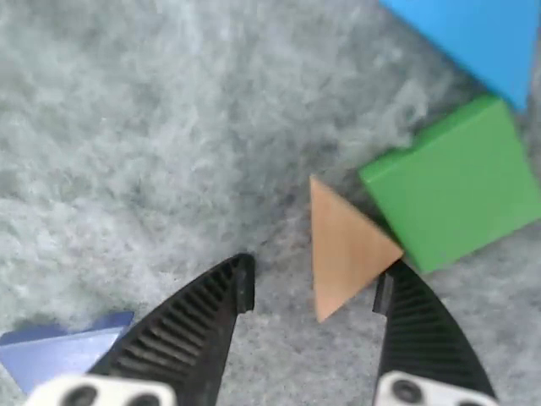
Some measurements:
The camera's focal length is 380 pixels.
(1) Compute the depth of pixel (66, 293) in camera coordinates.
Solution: 13.2 cm
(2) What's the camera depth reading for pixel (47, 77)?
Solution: 9.9 cm
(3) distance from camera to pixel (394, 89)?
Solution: 9.8 cm
